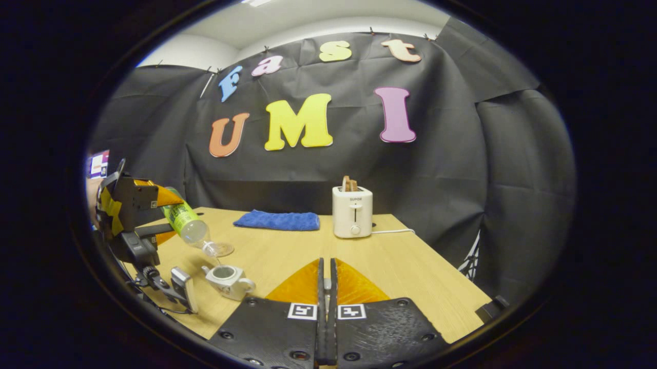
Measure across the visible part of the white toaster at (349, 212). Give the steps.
Physical size: about 12.6 cm
Opposite edges: (332, 212), (372, 212)
Size in the image = 372 - 332 = 40 px
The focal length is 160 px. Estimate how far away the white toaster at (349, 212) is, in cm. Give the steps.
Distance from the camera = focal length * physical size / size in the image = 160 * 12.6 / 40 = 50.4 cm
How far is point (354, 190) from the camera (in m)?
0.575
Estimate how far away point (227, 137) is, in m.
0.821
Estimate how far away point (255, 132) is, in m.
0.787
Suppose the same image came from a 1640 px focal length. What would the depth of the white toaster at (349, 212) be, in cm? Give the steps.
Distance from the camera = focal length * physical size / size in the image = 1640 * 12.6 / 40 = 516.6 cm
